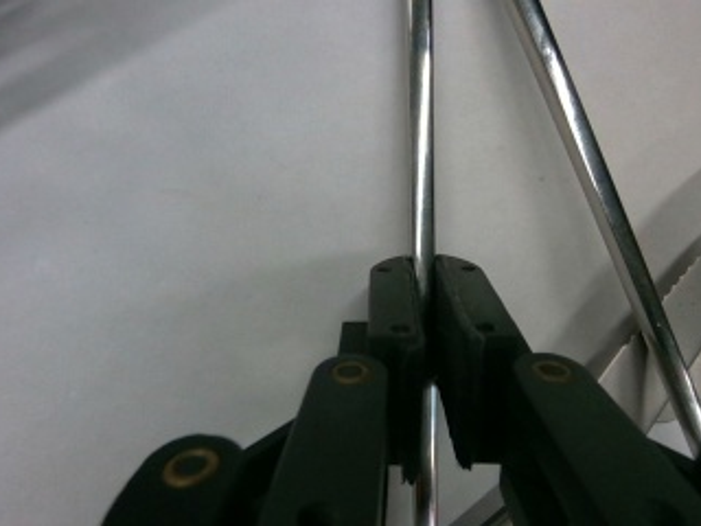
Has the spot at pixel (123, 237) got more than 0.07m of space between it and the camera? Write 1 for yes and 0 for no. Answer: 1
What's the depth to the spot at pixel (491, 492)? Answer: 0.103m.
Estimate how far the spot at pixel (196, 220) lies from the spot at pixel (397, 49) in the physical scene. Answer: 0.063m.
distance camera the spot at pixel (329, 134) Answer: 0.112m.
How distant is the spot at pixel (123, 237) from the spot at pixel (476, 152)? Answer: 0.083m.
